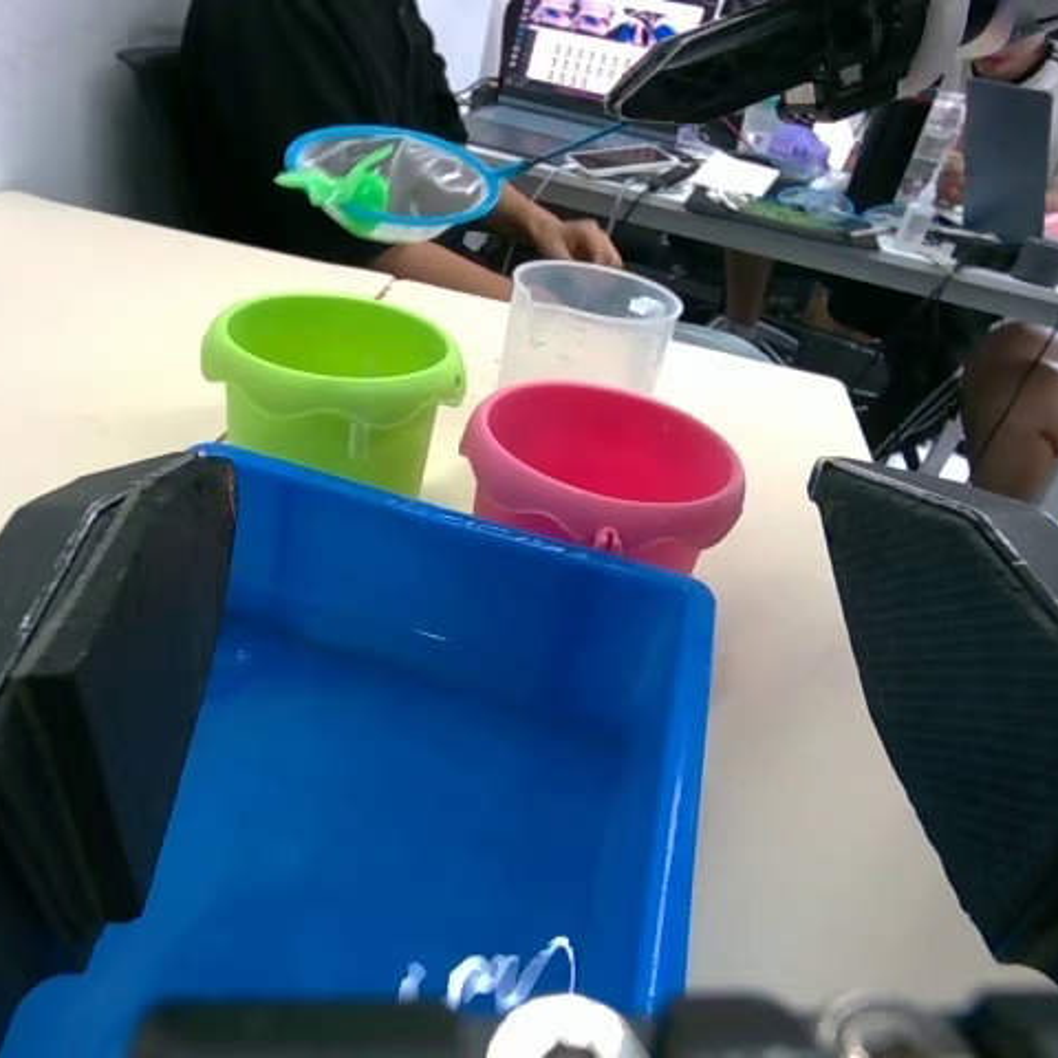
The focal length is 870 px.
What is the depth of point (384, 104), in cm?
95.4
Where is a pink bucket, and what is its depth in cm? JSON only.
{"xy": [605, 468], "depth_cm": 39.7}
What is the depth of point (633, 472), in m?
0.392
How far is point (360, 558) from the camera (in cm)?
30.9
